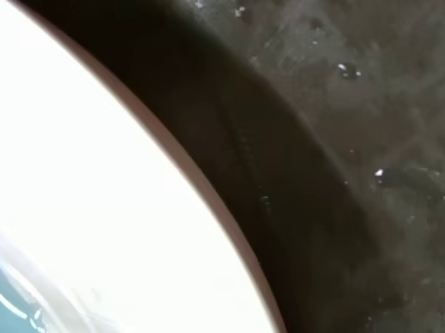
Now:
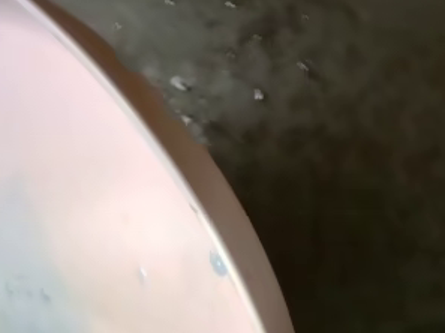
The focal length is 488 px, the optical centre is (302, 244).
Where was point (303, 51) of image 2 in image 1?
out of view
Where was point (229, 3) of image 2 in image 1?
out of view
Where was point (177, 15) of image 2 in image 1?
out of view
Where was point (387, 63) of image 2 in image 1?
out of view
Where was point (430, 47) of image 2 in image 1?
out of view
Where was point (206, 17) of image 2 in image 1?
out of view
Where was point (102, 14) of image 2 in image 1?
out of view
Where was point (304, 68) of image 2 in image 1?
out of view
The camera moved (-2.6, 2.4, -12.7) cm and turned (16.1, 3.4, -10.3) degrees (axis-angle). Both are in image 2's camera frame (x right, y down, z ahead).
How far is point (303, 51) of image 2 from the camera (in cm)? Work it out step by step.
In image 1: out of view, so can't triangulate
Estimated depth ≈ 20.0 cm
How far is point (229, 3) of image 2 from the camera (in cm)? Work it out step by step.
In image 1: out of view, so can't triangulate
Estimated depth ≈ 20.2 cm
